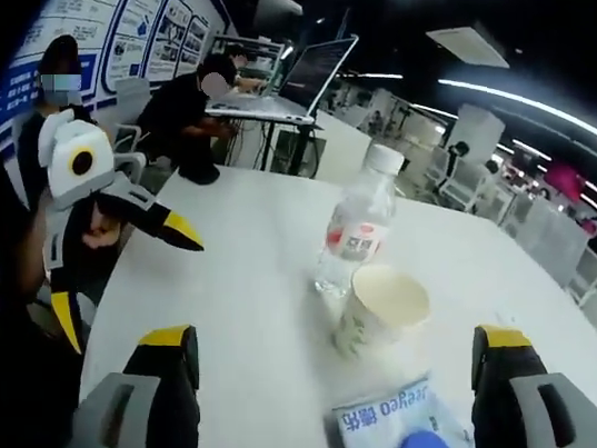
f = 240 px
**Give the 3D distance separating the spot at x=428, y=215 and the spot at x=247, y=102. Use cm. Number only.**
61.6

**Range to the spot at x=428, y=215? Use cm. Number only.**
61.2

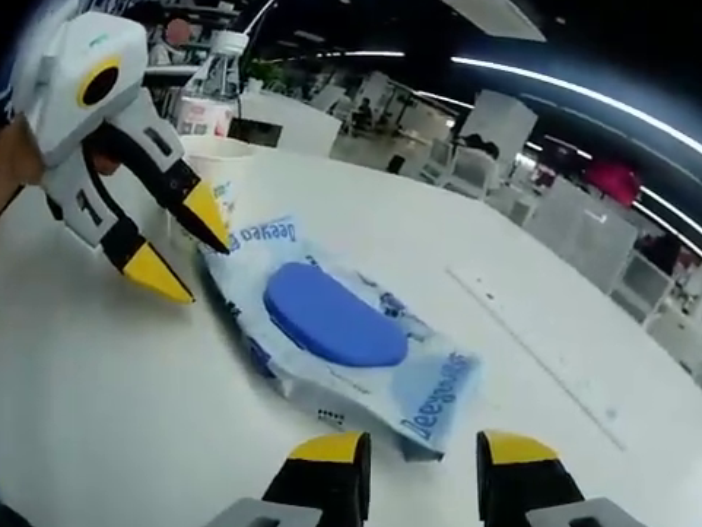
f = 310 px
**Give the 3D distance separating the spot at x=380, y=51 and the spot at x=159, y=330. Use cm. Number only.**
580.7

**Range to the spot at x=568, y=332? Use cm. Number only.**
33.6

